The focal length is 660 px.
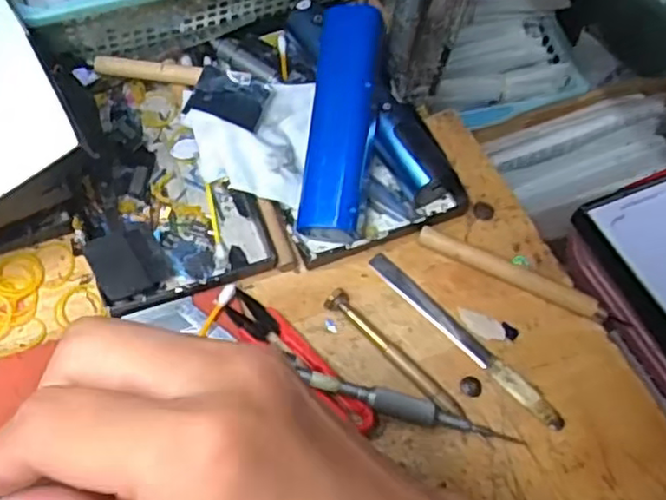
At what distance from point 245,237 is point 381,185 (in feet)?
0.289

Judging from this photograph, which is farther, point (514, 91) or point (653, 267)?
point (514, 91)

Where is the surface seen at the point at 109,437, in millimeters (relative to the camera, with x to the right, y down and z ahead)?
(-51, 43, 148)

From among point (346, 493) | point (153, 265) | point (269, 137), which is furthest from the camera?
point (269, 137)

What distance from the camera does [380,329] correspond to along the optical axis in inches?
14.58

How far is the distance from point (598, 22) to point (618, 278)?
0.312m

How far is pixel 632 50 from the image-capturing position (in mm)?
604

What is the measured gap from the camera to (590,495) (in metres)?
0.336

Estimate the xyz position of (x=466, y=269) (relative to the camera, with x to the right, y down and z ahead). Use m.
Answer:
(0.074, 0.011, 0.388)

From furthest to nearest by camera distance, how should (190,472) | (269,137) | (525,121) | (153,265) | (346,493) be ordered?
(525,121), (269,137), (153,265), (346,493), (190,472)

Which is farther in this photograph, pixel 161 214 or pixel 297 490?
pixel 161 214

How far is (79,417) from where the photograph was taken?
0.491 ft

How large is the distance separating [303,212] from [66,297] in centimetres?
14.3

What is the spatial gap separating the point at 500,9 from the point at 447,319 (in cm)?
33.5

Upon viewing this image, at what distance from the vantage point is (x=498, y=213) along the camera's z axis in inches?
16.10

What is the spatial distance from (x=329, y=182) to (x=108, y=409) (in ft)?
0.750

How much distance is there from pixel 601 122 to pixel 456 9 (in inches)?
8.83

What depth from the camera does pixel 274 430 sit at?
0.156 m

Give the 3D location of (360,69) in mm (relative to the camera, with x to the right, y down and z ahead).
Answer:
(14, -99, 369)

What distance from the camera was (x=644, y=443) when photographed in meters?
0.350

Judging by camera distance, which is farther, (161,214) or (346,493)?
(161,214)

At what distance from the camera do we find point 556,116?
547mm

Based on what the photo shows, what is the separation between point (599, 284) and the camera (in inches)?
16.70
